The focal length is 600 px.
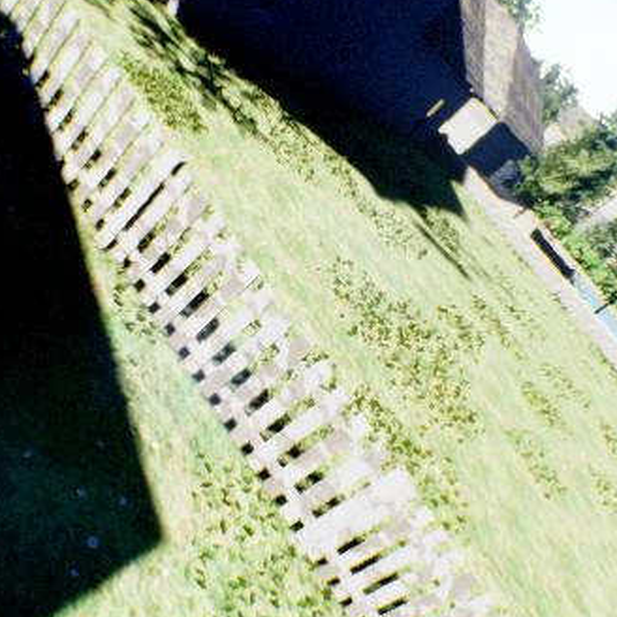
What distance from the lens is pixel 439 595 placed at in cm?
490

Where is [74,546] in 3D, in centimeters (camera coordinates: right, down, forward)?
(-154, 156, 391)

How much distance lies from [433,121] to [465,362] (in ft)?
63.9

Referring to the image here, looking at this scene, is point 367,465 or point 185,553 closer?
point 185,553

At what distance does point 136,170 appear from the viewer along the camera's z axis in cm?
584

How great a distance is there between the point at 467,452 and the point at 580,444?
23.4 feet

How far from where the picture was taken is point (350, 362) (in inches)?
343

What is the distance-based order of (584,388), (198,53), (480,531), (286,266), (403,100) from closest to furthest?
(480,531), (286,266), (198,53), (584,388), (403,100)

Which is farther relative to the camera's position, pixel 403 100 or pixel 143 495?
pixel 403 100

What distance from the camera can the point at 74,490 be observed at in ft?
13.7

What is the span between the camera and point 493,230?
98.0ft

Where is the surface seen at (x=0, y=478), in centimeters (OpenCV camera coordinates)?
(-199, 110, 383)

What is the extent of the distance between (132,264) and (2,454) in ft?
8.17

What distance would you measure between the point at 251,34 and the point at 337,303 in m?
9.10

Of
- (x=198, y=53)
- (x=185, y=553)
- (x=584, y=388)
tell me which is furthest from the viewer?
(x=584, y=388)

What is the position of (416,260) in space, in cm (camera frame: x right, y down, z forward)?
(269, -119, 1515)

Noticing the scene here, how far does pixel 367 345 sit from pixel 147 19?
784 centimetres

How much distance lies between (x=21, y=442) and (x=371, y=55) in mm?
18888

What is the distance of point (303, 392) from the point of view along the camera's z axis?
207 inches

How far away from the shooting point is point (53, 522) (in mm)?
3909

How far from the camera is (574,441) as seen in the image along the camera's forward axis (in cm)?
1519

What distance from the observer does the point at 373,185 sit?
1697 centimetres

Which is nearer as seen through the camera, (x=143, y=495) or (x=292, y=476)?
(x=143, y=495)
